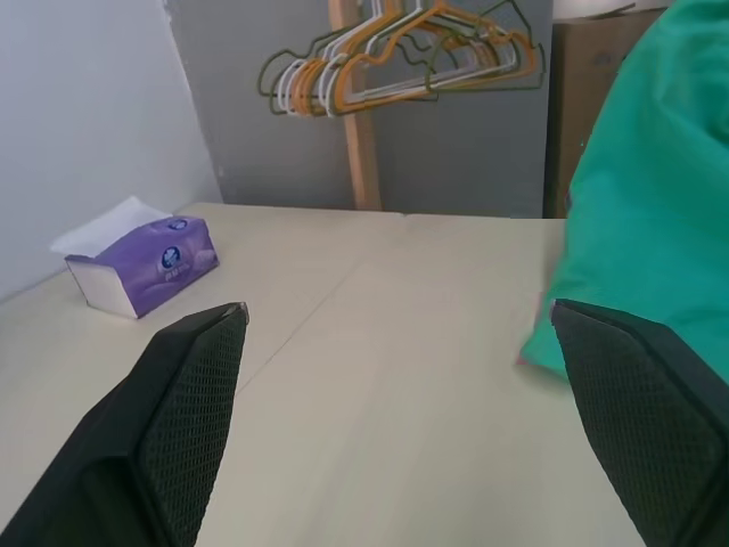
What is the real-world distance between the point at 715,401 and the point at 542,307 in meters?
0.303

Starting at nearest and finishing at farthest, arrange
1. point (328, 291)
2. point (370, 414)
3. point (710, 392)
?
point (710, 392)
point (370, 414)
point (328, 291)

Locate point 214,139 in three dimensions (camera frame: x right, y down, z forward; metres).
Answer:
(-0.259, -0.236, 0.780)

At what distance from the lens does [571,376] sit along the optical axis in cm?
9.7

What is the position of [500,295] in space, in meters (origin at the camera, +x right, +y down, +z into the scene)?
(0.115, 0.017, 0.379)

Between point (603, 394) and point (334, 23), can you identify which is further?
point (334, 23)

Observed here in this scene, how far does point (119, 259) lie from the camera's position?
43.3cm

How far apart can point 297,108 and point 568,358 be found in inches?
16.41

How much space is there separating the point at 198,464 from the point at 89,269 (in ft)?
1.455

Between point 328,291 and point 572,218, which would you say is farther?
point 328,291

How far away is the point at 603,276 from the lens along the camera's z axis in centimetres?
29.4

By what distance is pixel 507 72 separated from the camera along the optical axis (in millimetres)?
534

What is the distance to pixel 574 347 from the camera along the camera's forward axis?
3.71 inches

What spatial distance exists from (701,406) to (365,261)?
420 mm

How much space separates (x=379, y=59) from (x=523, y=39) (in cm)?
19.9

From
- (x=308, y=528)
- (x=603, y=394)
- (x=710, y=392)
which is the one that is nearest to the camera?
(x=710, y=392)

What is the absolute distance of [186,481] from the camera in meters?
0.069

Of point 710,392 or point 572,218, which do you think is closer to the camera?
point 710,392

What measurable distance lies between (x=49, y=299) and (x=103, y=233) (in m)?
0.119

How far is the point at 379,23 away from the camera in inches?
18.12

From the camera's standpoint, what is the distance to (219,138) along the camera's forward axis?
2.545ft

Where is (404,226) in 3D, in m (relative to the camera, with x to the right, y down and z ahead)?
(0.050, -0.059, 0.542)

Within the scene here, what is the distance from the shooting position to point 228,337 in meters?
0.092
